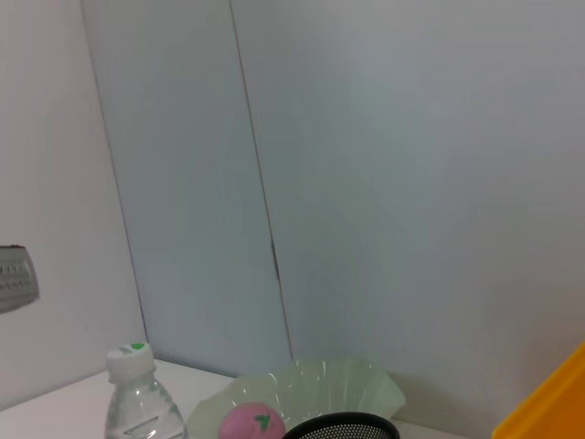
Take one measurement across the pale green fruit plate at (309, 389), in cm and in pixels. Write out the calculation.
Actual size ~ 21.3 cm
Opposite edges: (197, 406), (395, 383)
Apparent size = sqrt((395 - 197)**2 + (406 - 383)**2) = 199 px
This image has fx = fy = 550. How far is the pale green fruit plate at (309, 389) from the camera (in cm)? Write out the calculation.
Distance = focal length * actual size / apparent size = 550 * 21.3 / 199 = 58.9 cm
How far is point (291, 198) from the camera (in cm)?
65.3
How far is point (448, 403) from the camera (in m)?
0.554
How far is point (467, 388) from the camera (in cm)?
53.4
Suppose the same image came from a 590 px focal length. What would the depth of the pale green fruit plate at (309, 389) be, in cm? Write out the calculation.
Distance = focal length * actual size / apparent size = 590 * 21.3 / 199 = 63.2 cm
